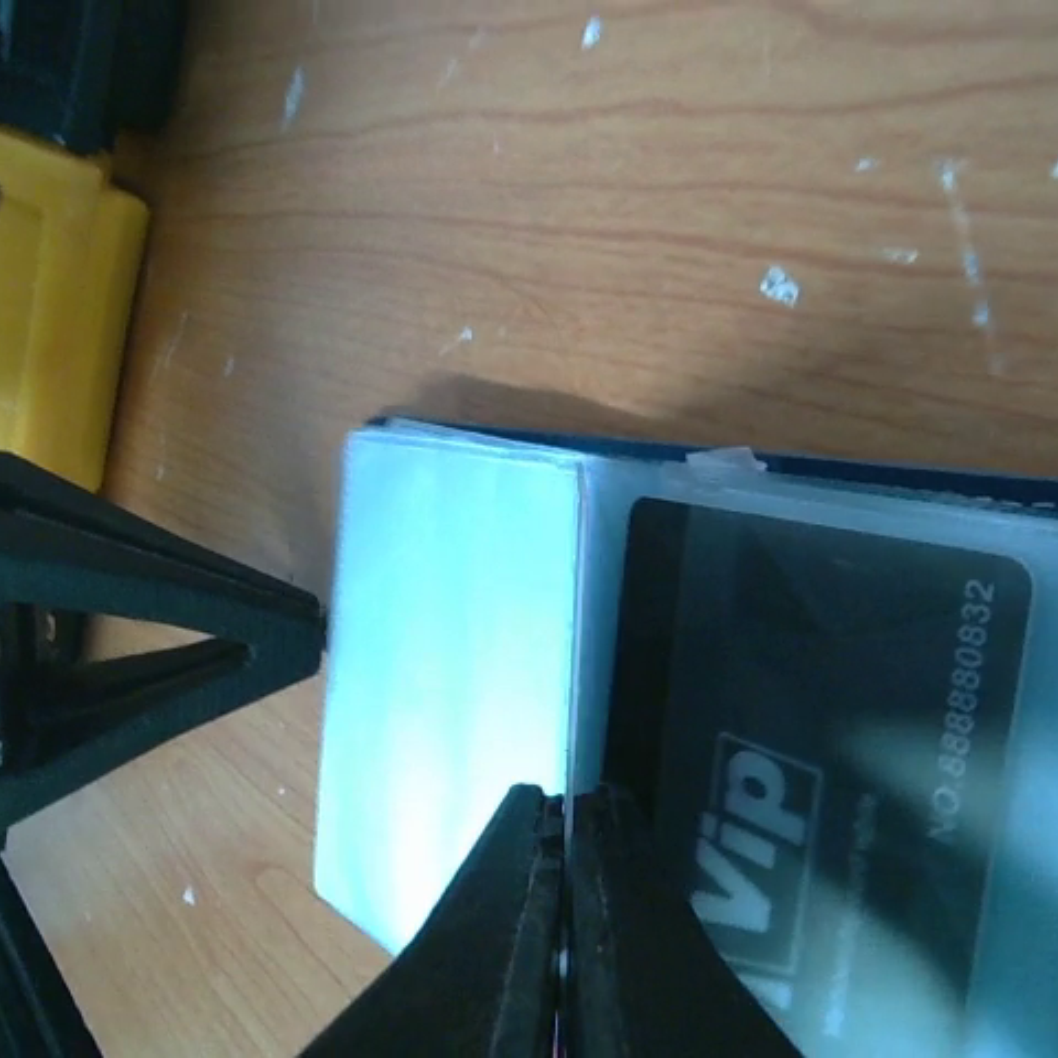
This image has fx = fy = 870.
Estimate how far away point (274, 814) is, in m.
0.218
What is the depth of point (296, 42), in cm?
20.9
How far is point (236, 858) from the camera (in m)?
0.233
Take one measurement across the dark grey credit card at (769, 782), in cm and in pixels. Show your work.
Real size ≈ 4.5 cm
Opposite edges: (604, 760), (999, 814)
Size in pixels = √((999 − 604)² + (814 − 760)²) = 399 px
